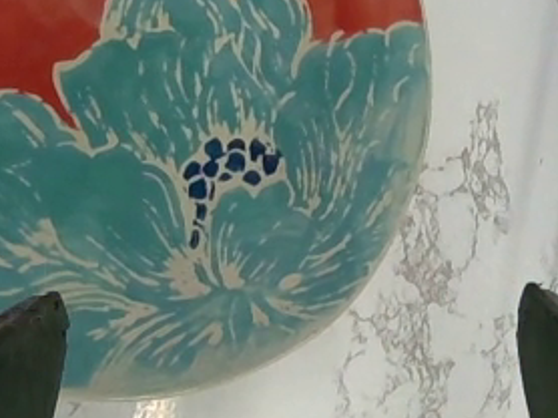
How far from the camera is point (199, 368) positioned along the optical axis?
0.260m

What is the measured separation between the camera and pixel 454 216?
337mm

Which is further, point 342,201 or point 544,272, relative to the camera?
point 544,272

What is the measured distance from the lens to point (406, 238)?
1.070ft

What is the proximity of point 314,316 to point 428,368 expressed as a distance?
3.20 inches

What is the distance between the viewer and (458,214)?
33.8cm

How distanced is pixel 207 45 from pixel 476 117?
0.130 metres

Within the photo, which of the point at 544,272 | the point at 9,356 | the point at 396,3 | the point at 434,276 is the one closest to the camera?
the point at 9,356

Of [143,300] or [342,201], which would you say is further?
[342,201]

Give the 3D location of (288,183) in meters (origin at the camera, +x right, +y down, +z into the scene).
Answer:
(0.003, -0.009, 0.287)

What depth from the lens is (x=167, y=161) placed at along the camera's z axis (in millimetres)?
271

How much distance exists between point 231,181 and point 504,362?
0.515ft

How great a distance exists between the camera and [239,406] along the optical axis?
0.968 ft

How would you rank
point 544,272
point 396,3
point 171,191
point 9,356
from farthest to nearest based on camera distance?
1. point 544,272
2. point 396,3
3. point 171,191
4. point 9,356

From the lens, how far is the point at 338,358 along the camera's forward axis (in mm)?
313

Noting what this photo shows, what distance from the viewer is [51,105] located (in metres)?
0.255

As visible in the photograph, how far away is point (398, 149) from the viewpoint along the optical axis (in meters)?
0.295

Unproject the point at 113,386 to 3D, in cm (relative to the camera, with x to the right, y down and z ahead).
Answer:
(-5.2, 5.6, 24.8)

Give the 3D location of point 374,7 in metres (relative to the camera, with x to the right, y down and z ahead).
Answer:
(0.036, -0.075, 0.293)

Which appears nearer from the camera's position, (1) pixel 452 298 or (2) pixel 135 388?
(2) pixel 135 388

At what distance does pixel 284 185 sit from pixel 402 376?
0.100 m

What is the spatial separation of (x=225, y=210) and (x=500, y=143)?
5.46 inches

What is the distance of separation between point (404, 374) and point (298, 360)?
5.0cm
